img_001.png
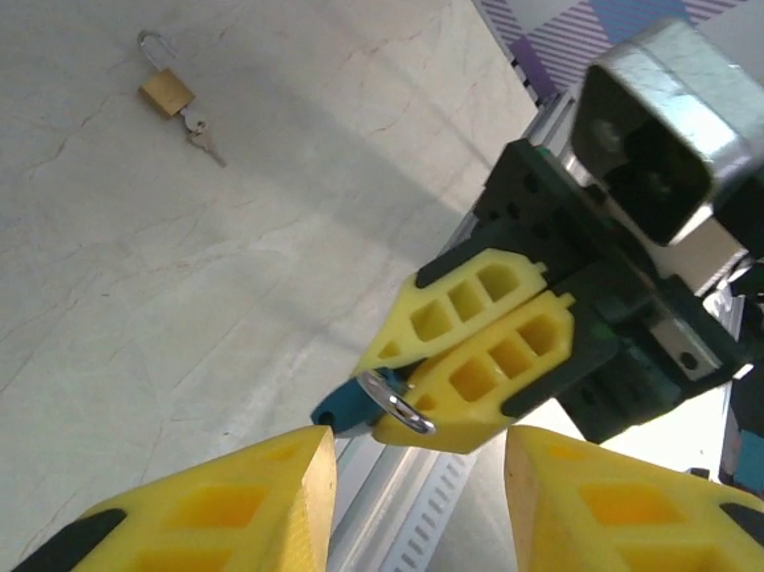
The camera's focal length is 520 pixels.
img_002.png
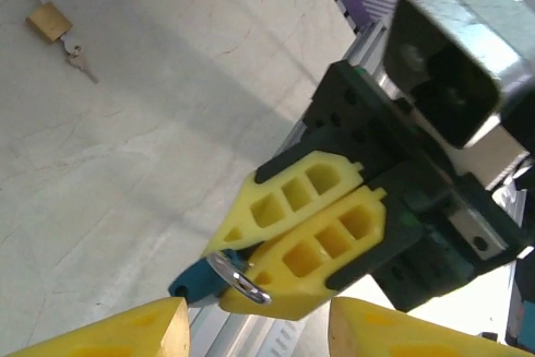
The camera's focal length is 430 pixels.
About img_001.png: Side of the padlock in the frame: left.
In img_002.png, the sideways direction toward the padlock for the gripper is left.
